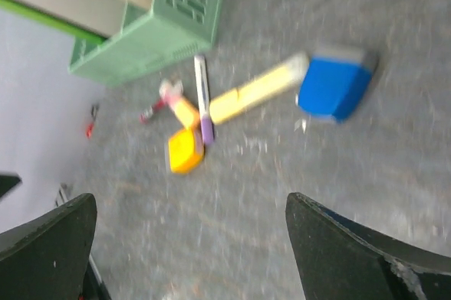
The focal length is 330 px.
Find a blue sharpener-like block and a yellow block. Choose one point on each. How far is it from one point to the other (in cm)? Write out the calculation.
Blue sharpener-like block: at (343, 65), depth ≈ 23.6 cm
Yellow block: at (185, 148), depth ≈ 37.8 cm
Difference across the image ≈ 12.9 cm
Depth difference = 37.8 - 23.6 = 14.2 cm
Straight-line distance = √(difference across the image² + depth difference²) = √(12.9² + 14.2²) = 19.2 cm
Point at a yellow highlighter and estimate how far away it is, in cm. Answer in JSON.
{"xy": [284, 76], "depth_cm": 28.9}
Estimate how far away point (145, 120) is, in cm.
51.0
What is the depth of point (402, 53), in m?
0.23
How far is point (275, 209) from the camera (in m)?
0.28
